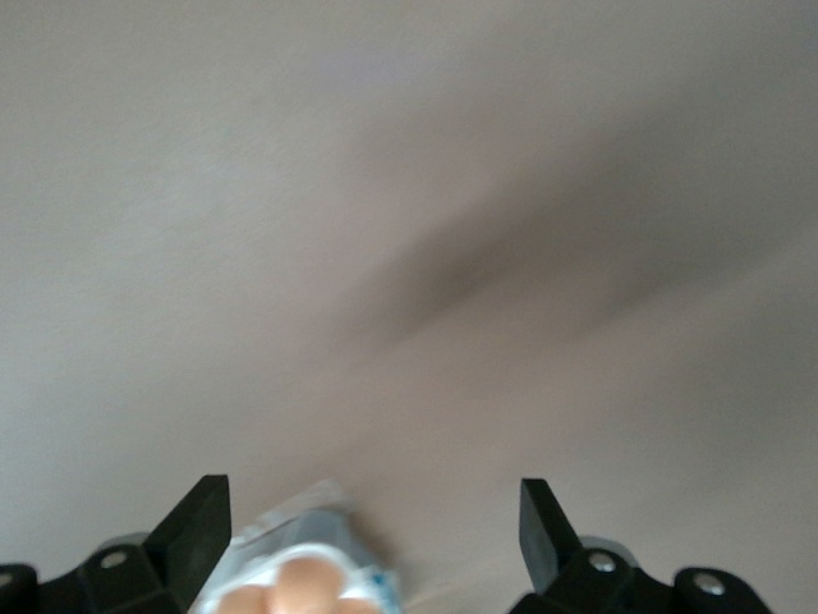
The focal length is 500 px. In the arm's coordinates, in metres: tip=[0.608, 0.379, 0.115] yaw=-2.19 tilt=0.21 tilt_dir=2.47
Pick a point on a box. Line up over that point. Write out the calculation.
Box: at (308, 564)
Going straight down, the gripper lands at: (392, 347)
Offset right in the image ≈ -0.052 m
Offset up in the image ≈ -0.127 m
Image right, in the arm's axes = (cos(yaw), sin(yaw)) = (cos(-2.19), sin(-2.19)) = (-0.580, -0.814)
Image up, in the arm's axes = (-sin(yaw), cos(yaw)) = (0.814, -0.580)
Move = offset right * image right + offset up * image up = -0.052 * (-0.580, -0.814) + (-0.127) * (0.814, -0.580) = (-0.073, 0.116) m
New position = tip + move = (0.608, 0.379) + (-0.073, 0.116) = (0.535, 0.495) m
Distance to move = sqrt((-0.073)^2 + 0.116^2) = 0.137 m
Lined up before moving (within 0.02 m)? 0.137 >= 0.02, so no
